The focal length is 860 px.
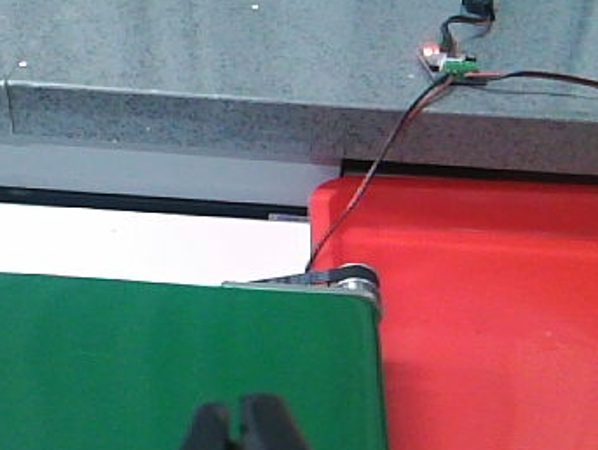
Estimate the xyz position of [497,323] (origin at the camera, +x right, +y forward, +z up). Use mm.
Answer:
(118, 524, -59)

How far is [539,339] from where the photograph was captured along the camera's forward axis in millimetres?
515

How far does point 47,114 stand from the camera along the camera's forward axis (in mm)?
547

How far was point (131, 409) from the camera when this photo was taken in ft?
1.16

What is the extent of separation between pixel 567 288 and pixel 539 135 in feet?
0.32

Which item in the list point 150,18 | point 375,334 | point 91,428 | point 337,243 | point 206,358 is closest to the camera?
point 91,428

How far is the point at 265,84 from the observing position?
558mm

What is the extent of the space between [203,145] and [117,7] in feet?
0.55

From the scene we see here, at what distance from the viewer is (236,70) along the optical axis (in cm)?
57.3

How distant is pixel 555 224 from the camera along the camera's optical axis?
1.949 feet

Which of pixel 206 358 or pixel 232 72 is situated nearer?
pixel 206 358

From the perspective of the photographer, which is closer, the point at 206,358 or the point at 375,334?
the point at 206,358

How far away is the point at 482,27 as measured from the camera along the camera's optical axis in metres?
0.66

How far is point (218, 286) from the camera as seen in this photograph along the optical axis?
16.65 inches

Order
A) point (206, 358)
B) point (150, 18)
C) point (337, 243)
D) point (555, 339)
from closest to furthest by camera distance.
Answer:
1. point (206, 358)
2. point (555, 339)
3. point (337, 243)
4. point (150, 18)

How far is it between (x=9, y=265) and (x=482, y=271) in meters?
0.30

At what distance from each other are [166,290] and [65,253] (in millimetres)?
160

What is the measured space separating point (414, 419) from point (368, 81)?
230mm

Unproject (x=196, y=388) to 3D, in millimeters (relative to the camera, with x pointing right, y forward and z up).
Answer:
(-44, 368, -70)

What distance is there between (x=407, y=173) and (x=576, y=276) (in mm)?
126

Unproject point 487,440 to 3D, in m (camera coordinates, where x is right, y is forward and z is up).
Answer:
(0.095, 0.447, -0.110)

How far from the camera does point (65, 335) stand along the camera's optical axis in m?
0.39
